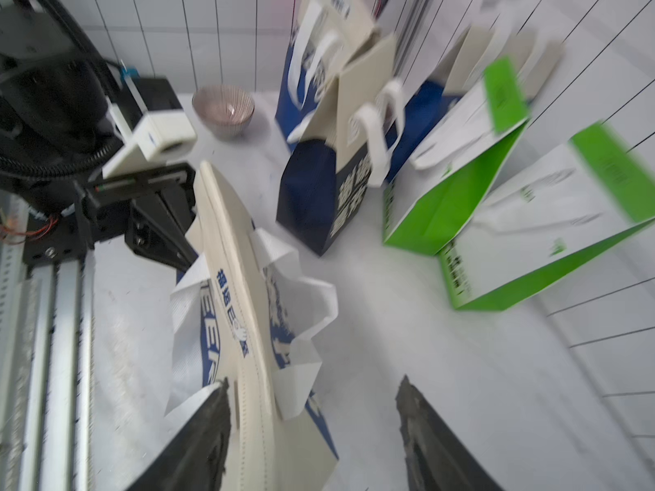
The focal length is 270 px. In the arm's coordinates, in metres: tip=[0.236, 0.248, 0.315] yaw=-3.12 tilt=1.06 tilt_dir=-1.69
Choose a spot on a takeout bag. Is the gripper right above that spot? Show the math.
Takeout bag: pixel (338, 161)
Spot straight below the gripper: (254, 428)
Offset right in the picture ≈ 0.051 m
Offset up in the picture ≈ 0.236 m
Picture right, in the arm's axes = (cos(yaw), sin(yaw)) = (cos(-3.12), sin(-3.12)) = (-1.000, -0.022)
Picture up, in the arm's axes = (-sin(yaw), cos(yaw)) = (0.022, -1.000)
Move = offset right × picture right + offset up × picture up = 0.051 × (-1.000, -0.022) + 0.236 × (0.022, -1.000) = (-0.046, -0.237) m
New position = tip + move = (0.236, 0.248) + (-0.046, -0.237) = (0.190, 0.011) m
Distance to move = √((-0.046)² + (-0.237)²) = 0.241 m
Lined up (within 0.02 m)? 0.241 ≥ 0.02, so no
